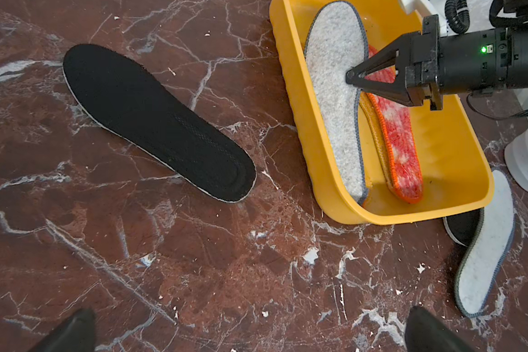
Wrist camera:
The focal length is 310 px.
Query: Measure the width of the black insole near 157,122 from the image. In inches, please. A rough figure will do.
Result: 3 inches.
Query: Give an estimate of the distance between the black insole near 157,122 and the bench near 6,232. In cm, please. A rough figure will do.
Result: 16 centimetres.
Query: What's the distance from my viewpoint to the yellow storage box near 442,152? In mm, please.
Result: 446 millimetres.
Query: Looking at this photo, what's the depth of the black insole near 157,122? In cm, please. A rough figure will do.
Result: 33 centimetres.
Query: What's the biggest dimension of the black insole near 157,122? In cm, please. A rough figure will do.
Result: 24 centimetres.
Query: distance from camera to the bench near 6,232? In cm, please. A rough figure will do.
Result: 25 centimetres.
